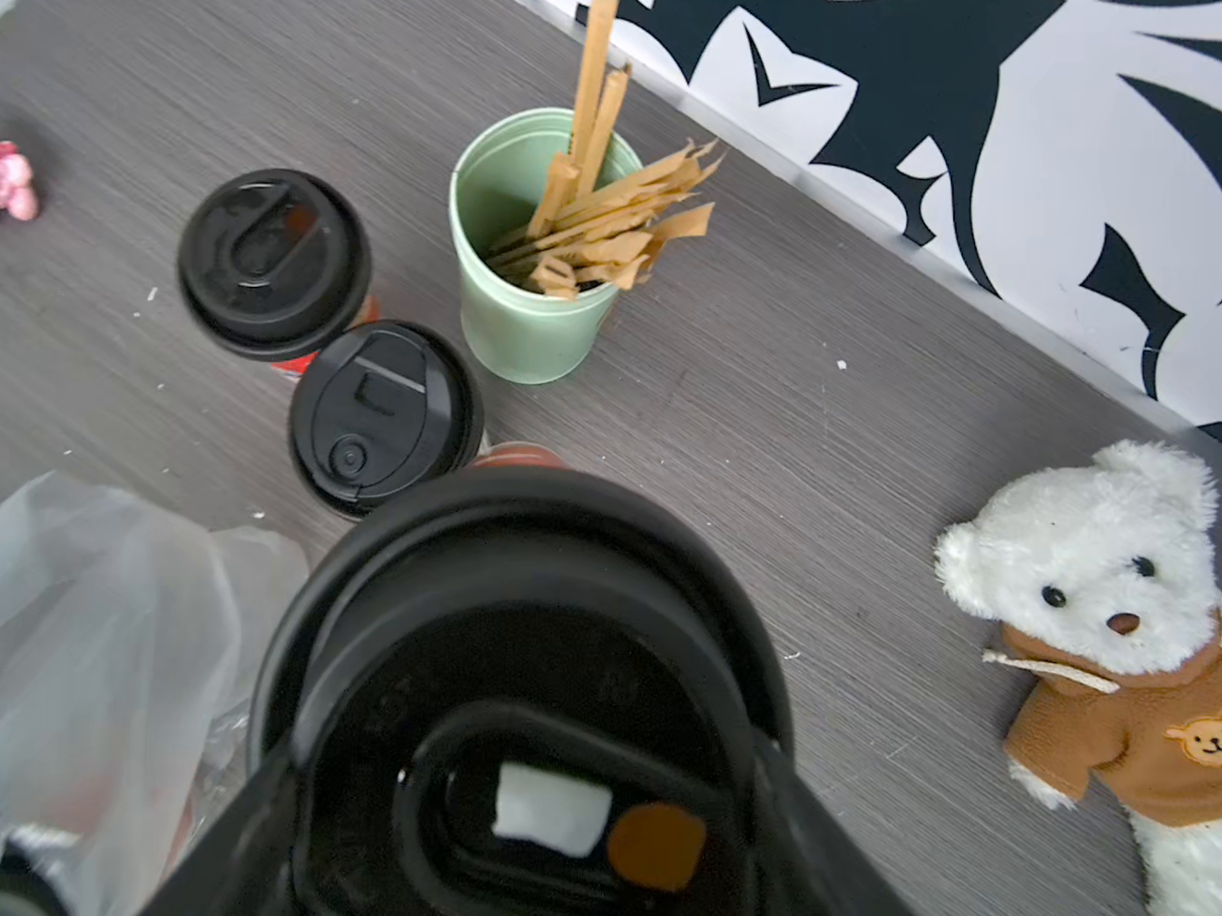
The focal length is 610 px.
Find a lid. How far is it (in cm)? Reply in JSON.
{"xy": [273, 246], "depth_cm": 28.0}
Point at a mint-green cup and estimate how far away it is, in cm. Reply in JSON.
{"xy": [527, 332], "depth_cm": 35.4}
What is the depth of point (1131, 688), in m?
0.377
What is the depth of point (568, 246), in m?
0.324
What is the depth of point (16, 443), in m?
0.430
